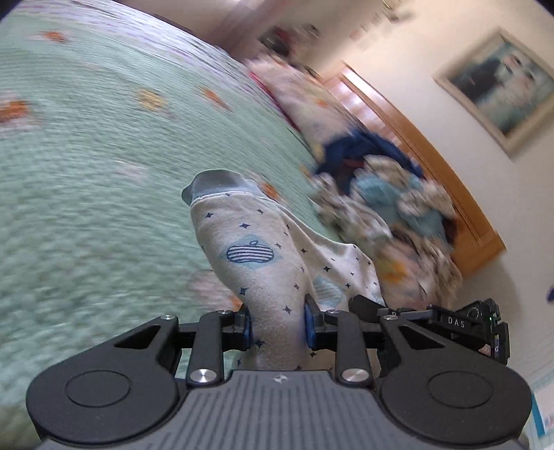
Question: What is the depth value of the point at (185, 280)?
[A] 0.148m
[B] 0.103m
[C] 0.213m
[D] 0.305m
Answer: [D] 0.305m

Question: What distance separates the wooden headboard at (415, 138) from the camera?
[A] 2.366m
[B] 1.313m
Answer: [B] 1.313m

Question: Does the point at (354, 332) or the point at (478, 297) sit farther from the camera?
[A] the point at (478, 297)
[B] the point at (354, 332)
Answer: [A] the point at (478, 297)

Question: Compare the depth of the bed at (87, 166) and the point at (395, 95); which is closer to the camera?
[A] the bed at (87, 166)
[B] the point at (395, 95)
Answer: [A] the bed at (87, 166)

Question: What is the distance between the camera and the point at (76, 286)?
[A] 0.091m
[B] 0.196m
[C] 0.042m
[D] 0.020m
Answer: [B] 0.196m

